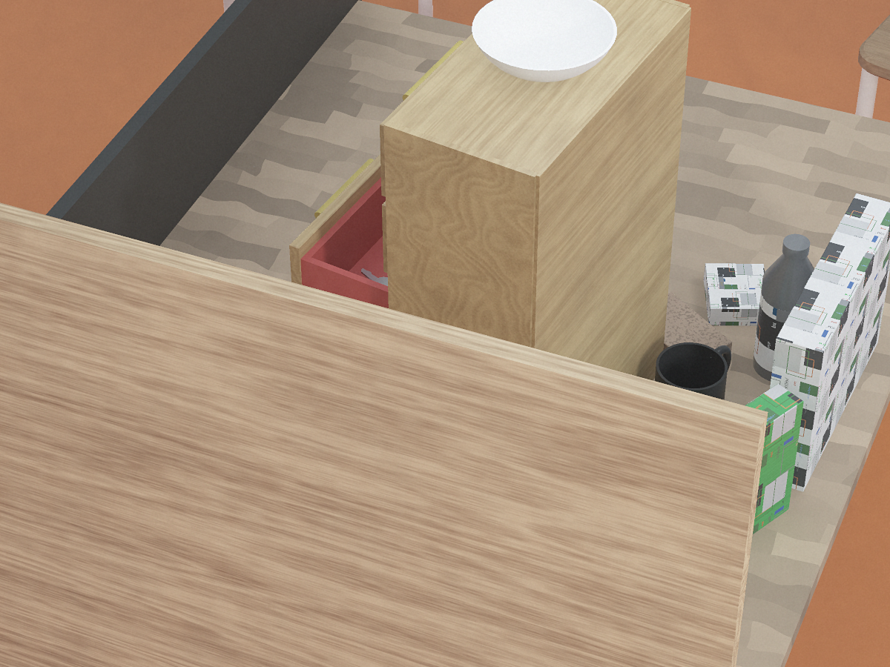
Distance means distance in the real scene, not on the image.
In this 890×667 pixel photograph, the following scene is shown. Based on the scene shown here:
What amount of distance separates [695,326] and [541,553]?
814mm

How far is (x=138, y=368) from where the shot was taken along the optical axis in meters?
1.96

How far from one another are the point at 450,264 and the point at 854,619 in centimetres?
134.5

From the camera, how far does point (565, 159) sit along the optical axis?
7.062 feet

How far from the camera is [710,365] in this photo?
8.434 feet

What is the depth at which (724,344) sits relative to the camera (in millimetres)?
2642

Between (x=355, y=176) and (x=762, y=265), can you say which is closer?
(x=355, y=176)

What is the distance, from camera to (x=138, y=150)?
2701 millimetres

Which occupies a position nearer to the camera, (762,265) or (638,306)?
(638,306)

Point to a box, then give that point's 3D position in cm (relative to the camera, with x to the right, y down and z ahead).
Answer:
(733, 293), at (34.6, -4.8, 271.1)

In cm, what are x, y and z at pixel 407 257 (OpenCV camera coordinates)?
(-3.8, -7.6, 226.3)

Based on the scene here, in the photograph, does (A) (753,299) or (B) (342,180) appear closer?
(A) (753,299)

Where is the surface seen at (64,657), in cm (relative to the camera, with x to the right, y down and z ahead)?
(-38.6, 32.9, 229.4)

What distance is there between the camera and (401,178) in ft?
7.22

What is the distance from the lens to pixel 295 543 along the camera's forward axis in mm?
2028

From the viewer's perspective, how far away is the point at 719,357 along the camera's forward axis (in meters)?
2.55

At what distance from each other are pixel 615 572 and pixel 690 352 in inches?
28.47

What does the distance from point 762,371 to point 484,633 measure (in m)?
0.75
